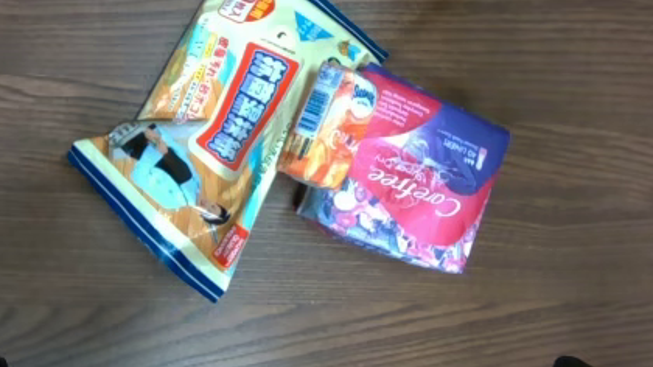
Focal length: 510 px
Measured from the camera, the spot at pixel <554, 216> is 48 cm away.
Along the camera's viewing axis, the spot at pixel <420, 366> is 44 cm out.
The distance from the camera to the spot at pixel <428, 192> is 37 cm.
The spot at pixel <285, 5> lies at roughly 36 cm from the camera.
